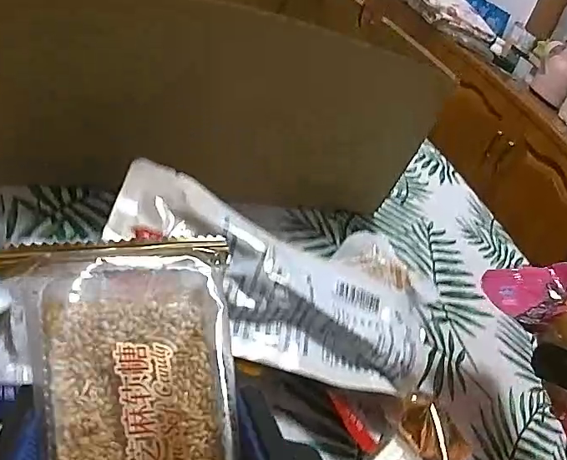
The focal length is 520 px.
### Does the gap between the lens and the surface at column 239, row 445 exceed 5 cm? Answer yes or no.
yes

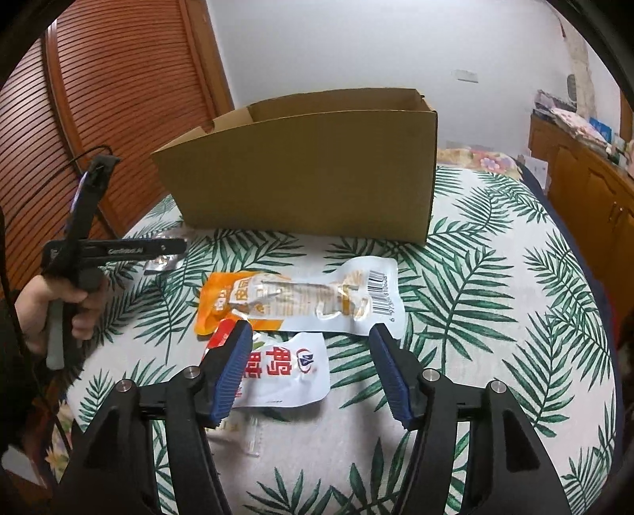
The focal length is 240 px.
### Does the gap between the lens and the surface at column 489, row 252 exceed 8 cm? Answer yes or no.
yes

